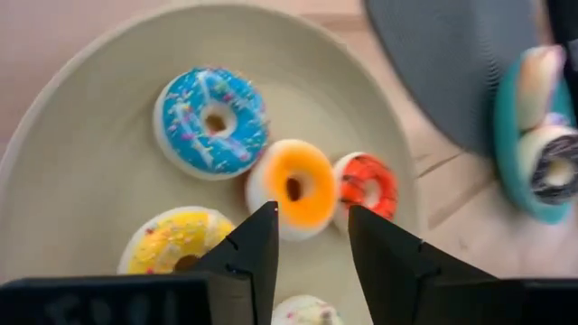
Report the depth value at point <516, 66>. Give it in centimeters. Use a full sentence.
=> Point <516, 66> sits 31.3 cm from the camera.
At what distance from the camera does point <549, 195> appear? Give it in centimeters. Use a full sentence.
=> The estimated depth of point <549, 195> from the camera is 31.8 cm.
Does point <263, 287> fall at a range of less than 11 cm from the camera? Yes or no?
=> Yes.
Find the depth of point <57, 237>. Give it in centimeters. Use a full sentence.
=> From the viewpoint of this photo, point <57, 237> is 10.7 cm away.
